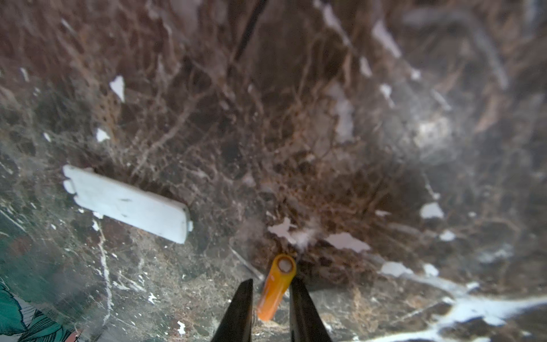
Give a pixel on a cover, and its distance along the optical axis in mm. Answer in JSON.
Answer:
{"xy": [127, 204], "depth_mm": 92}

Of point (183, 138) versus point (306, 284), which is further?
point (306, 284)

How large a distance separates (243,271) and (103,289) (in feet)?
0.64

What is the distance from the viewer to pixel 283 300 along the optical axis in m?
0.11

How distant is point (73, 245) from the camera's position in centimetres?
16.1

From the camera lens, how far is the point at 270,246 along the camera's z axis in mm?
88

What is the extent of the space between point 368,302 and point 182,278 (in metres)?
0.11

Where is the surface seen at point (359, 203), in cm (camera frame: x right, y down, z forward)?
(2.9, 0.8, 6.4)

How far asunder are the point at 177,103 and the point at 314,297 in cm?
10.1

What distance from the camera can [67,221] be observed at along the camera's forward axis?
0.14 meters

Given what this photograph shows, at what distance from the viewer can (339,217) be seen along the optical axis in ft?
0.23

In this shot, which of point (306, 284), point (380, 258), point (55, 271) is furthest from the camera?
point (55, 271)

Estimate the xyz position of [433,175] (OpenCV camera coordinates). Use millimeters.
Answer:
(45, -1, 53)

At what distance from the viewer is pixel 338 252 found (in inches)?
3.02

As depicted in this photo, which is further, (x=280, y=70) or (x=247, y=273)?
(x=247, y=273)

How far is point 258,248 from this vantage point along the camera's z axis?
90 millimetres

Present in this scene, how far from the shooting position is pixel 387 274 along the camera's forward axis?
2.95 inches

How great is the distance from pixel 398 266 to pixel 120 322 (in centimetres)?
33.4
